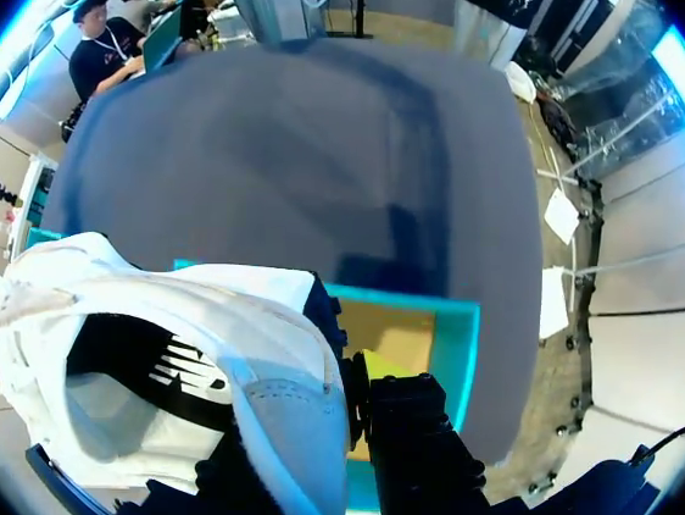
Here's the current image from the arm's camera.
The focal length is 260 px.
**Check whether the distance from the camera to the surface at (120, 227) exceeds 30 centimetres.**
yes

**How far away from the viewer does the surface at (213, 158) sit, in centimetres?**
45.8 centimetres

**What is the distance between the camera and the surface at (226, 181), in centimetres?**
44.7 centimetres

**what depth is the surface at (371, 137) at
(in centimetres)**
45.2 centimetres

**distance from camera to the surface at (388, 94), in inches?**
18.5 inches

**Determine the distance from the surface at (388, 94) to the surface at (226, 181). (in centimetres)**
38.4 centimetres

